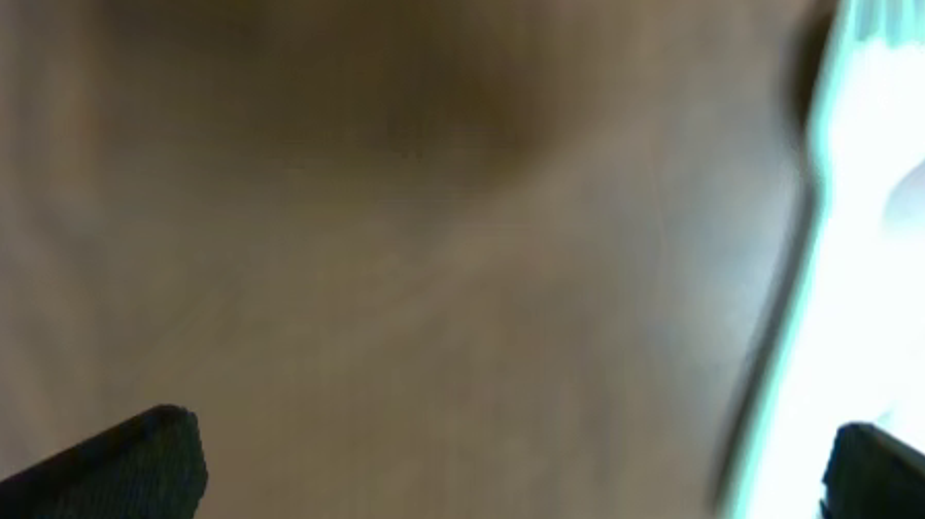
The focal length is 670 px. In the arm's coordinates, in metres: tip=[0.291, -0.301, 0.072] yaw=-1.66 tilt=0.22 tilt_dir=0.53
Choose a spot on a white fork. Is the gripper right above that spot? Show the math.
White fork: pixel (888, 79)
Where the gripper would land: (551, 283)
Gap right in the picture ≈ 0.070 m
Gap up in the picture ≈ 0.053 m
Picture right, in the arm's axes = (cos(yaw), sin(yaw)) = (cos(-1.66), sin(-1.66)) = (-0.089, -0.996)
Picture up, in the arm's axes = (-sin(yaw), cos(yaw)) = (0.996, -0.089)
Move = gap right · picture right + gap up · picture up = 0.070 · (-0.089, -0.996) + 0.053 · (0.996, -0.089) = (0.047, -0.074) m
Target = tip + move = (0.291, -0.301) + (0.047, -0.074) = (0.338, -0.375) m
Distance to move = √(0.047² + (-0.074)²) = 0.088 m
Lined up (within 0.02 m)? 0.088 ≥ 0.02, so no
